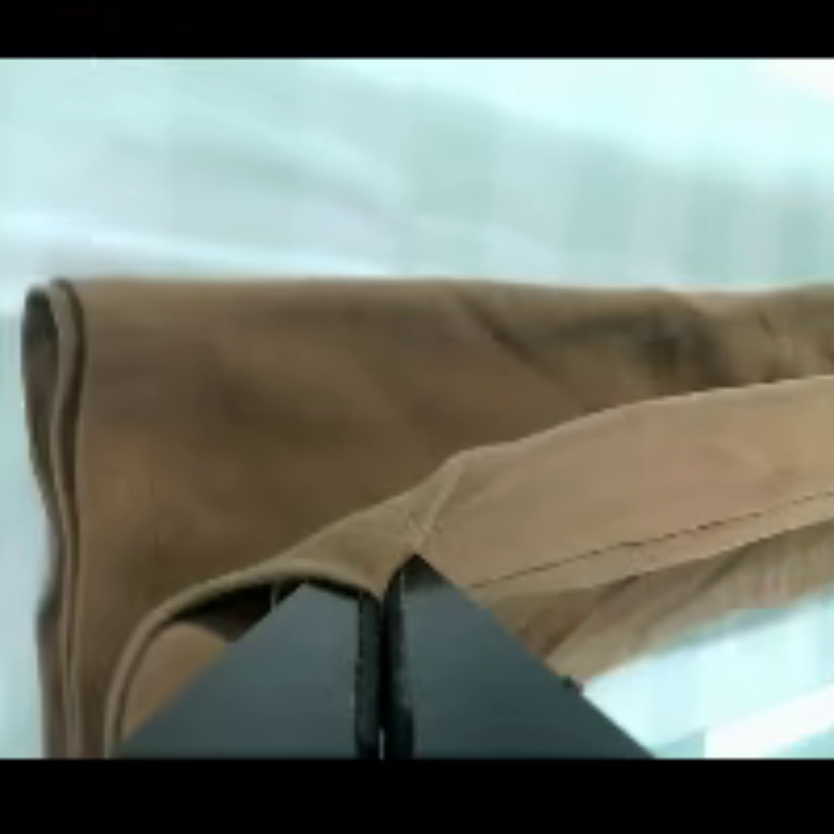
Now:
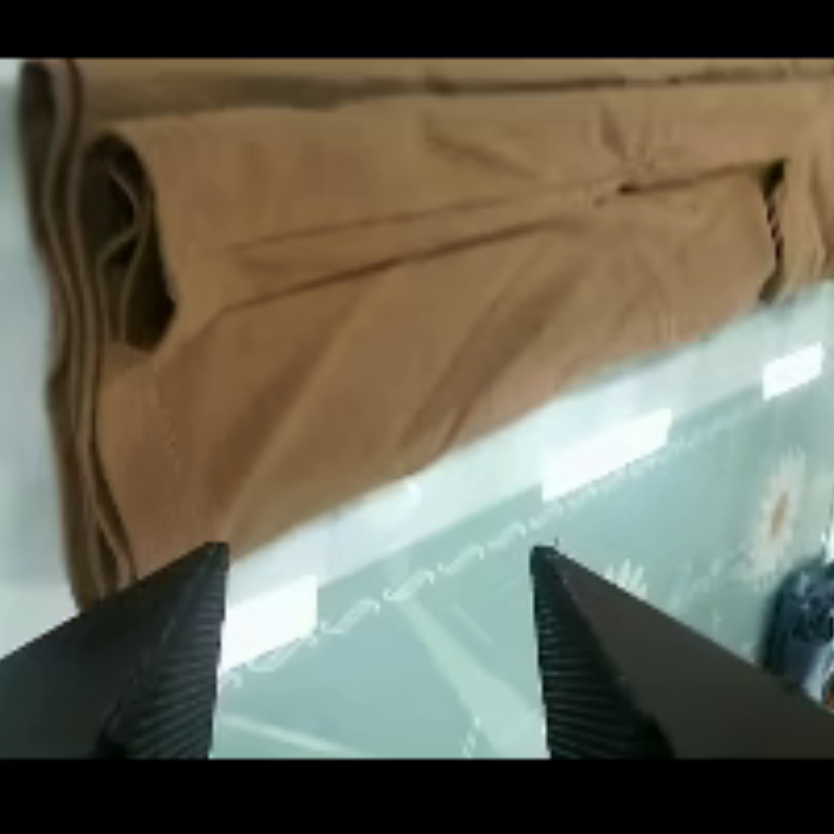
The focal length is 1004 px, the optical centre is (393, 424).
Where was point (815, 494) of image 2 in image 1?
out of view
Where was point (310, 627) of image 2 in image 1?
out of view
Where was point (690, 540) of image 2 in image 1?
out of view
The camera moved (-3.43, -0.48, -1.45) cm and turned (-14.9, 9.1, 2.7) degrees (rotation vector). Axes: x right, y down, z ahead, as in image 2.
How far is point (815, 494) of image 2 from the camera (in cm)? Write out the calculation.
In image 1: out of view, so can't triangulate
Estimated depth ≈ 87.3 cm
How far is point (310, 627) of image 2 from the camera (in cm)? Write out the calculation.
In image 1: out of view, so can't triangulate
Estimated depth ≈ 34.2 cm
